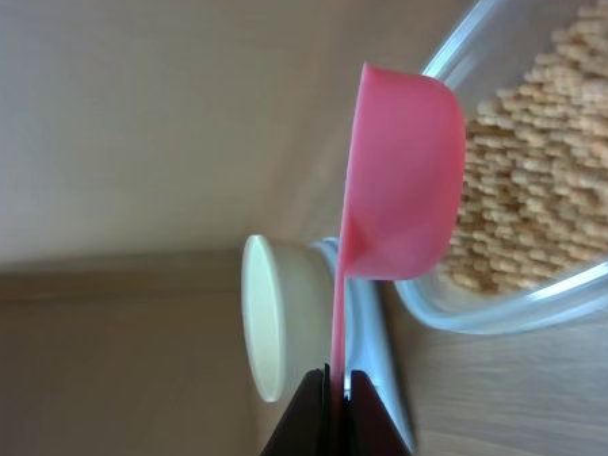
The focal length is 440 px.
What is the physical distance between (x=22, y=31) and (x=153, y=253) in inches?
30.69

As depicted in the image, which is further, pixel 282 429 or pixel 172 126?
pixel 172 126

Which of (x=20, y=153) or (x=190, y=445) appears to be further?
(x=190, y=445)

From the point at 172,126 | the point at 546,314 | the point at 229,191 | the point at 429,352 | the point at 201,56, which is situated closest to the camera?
the point at 546,314

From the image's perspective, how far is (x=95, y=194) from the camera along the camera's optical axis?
87.2 centimetres

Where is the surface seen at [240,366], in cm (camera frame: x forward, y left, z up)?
(118.8, 16.7, -36.9)

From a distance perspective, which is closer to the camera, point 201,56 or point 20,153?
point 201,56

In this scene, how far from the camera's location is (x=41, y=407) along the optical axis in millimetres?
1089

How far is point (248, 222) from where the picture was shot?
109.0cm

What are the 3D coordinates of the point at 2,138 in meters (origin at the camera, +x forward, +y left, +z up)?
(0.679, 0.442, 0.132)

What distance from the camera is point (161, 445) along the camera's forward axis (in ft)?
3.60

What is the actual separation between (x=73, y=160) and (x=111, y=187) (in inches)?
4.38

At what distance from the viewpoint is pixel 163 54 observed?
22.11 inches

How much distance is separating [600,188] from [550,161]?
25 mm

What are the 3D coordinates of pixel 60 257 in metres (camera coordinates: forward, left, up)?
(1.157, 0.614, -0.076)

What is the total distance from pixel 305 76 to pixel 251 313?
326mm

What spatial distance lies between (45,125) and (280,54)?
0.36m

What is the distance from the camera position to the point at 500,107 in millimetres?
199

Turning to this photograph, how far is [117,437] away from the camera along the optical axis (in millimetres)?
1089

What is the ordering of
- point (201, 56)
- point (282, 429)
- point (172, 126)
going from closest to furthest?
point (282, 429), point (201, 56), point (172, 126)

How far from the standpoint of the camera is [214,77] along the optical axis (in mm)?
612

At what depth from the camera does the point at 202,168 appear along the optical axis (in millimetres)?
837

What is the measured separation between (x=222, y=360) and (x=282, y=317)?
88.2 cm
